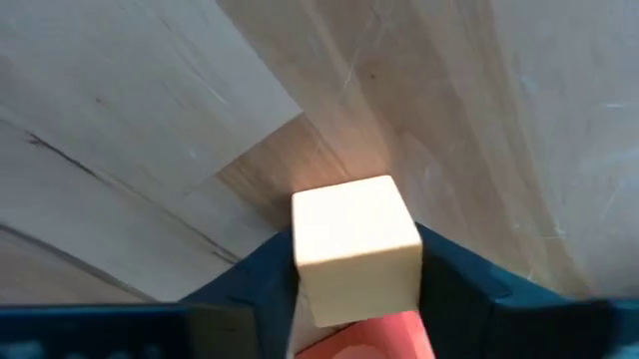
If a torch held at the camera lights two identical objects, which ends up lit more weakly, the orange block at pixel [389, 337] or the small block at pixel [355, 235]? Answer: The orange block.
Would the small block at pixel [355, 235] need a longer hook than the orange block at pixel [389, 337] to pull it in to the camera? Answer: No.
